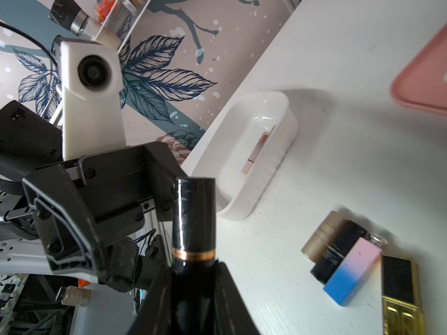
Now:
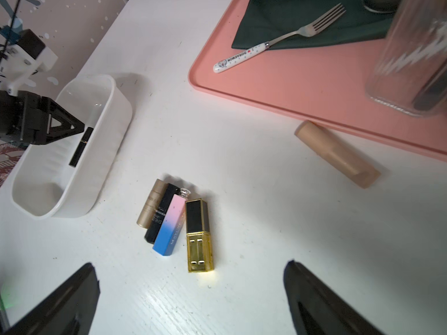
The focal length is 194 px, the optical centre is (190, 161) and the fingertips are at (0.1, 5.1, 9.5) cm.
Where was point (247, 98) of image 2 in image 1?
out of view
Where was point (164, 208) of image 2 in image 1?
[342, 249]
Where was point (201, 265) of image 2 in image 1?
out of view
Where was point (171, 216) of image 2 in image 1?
[355, 262]
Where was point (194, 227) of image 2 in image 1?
[399, 294]
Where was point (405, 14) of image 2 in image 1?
out of view
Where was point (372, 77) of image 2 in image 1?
out of view
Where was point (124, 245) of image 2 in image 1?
[279, 266]
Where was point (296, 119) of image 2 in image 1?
out of view
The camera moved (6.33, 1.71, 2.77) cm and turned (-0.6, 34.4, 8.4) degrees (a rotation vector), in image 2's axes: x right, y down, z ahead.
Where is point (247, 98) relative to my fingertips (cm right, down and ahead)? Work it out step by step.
Match in image 1: out of view, so can't triangulate
Estimated depth ~ 28.1 cm
Right of the camera ~ 8.3 cm
Down from the camera ~ -8.4 cm
From the fingertips = (right, down, depth) - fingertips = (8.3, -8.4, 28.1) - (0.1, 5.1, 9.5) = (8.2, -13.5, 18.6) cm
Is that point where the fingertips would close? no
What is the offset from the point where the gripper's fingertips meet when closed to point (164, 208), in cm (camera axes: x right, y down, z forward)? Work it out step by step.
Match in image 1: (342, 249)
Lens distortion: small
Corrected for the turn = (342, 249) rotated by (0.6, -34.4, -8.4) degrees = (210, 217)
Parallax in x = 210 - 164 = 46 px
Pixels from centre = 210 - 190 = 20 px
Depth = (focal length * move right - pixels from centre * move ahead) / parallax = (194 * 6.33 - 20 * 2.77) / 46 = (1228.02 - 55.4) / 46 = 1172.62 / 46 = 25.5 cm
Right of the camera ~ -3.4 cm
Down from the camera ~ 5.8 cm
From the fingertips = (right, down, depth) - fingertips = (-3.4, 5.8, 25.5) - (0.1, 5.1, 9.5) = (-3.5, 0.7, 16.0) cm
Is that point where the fingertips would close? no
